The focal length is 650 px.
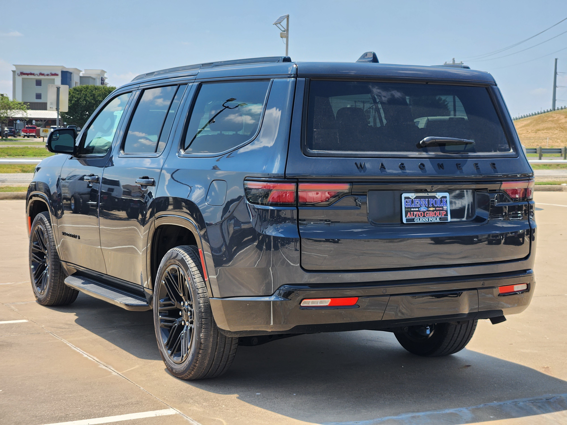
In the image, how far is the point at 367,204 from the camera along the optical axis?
11.3ft

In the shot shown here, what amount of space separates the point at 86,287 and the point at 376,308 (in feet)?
8.43

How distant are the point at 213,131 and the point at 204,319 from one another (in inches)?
45.2

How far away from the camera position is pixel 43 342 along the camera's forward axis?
490 cm

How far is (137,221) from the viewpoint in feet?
14.4

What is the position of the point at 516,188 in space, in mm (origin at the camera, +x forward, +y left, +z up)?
(3832, -1381, 145)

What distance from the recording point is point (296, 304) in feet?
11.1

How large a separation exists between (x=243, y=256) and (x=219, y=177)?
506 millimetres

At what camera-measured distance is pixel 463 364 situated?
15.1 feet

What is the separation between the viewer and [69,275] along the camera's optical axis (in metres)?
5.78

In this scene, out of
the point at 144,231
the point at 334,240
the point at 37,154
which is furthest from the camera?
the point at 37,154

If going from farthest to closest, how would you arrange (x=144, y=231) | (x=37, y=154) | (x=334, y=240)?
1. (x=37, y=154)
2. (x=144, y=231)
3. (x=334, y=240)

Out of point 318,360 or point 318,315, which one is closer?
point 318,315

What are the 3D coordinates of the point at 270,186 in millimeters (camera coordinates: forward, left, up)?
(3387, 70, 134)

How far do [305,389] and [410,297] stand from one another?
96 cm

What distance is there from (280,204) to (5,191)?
14901 mm

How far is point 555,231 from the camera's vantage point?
37.2 feet

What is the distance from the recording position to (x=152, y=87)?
4871 millimetres

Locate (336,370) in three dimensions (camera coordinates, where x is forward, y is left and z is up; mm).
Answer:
(4383, -358, -1073)

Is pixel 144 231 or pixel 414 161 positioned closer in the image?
pixel 414 161

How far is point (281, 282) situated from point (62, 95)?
15.9m

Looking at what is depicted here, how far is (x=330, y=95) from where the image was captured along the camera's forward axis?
3578 mm

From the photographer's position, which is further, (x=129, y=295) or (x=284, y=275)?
(x=129, y=295)
